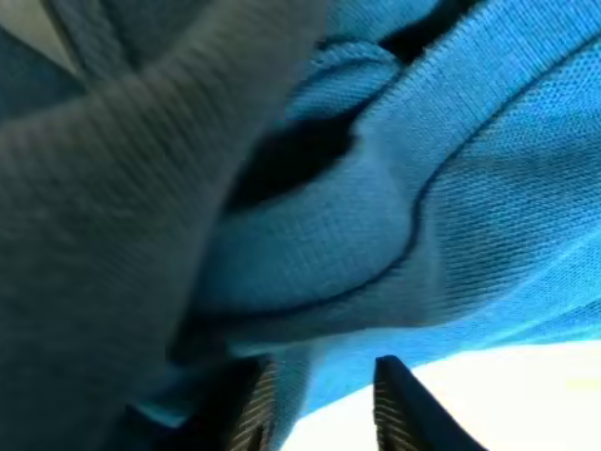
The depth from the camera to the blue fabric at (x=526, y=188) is 9.0 centimeters.
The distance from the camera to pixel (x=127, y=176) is 7.0 centimeters.
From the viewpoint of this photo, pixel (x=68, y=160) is 6.7 centimeters away.
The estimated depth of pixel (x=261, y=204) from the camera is 9.0 centimeters.
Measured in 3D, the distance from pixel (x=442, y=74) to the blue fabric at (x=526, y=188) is 3.3 centimeters.
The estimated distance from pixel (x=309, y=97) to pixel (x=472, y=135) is 3.8 centimeters.
